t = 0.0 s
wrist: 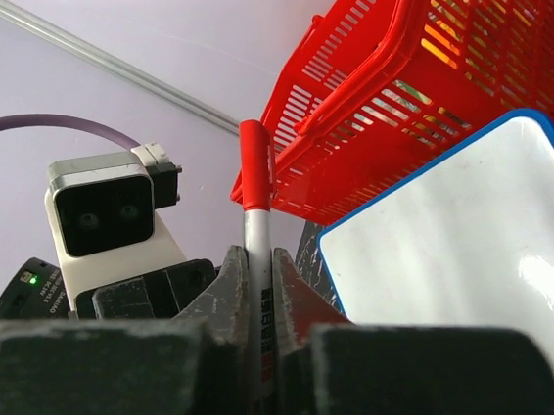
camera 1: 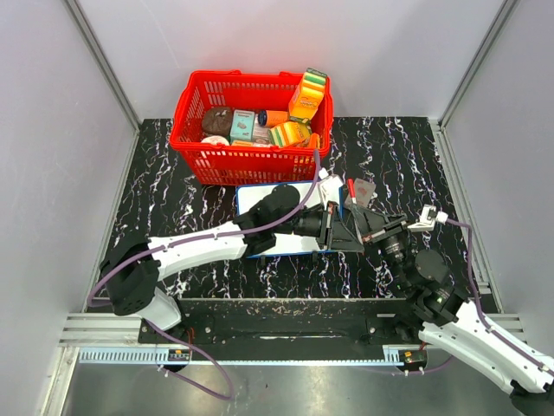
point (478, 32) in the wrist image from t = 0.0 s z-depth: 348 mm.
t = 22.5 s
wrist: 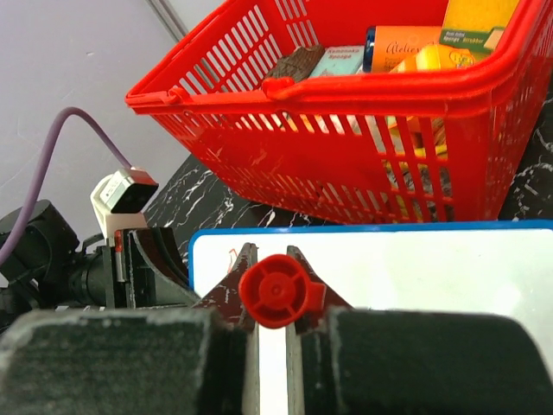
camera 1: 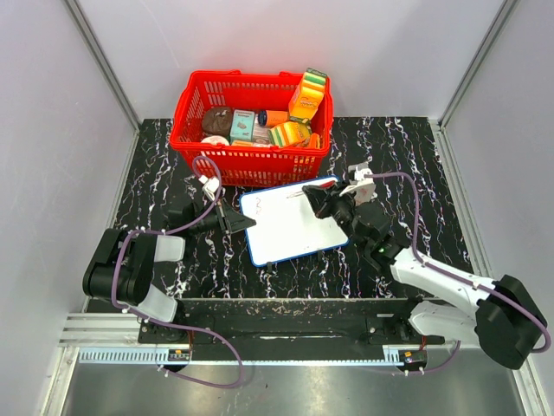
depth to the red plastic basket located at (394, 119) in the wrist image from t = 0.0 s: 367 mm.
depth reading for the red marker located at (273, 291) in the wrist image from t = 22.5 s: 77 mm.
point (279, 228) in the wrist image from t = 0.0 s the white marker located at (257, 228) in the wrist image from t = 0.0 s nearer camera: The white marker located at (257, 228) in the wrist image from t = 0.0 s.
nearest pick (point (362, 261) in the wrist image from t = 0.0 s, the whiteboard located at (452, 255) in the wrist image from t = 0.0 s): The whiteboard located at (452, 255) in the wrist image from t = 0.0 s.
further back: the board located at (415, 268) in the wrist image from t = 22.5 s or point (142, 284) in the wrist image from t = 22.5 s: Point (142, 284) in the wrist image from t = 22.5 s.
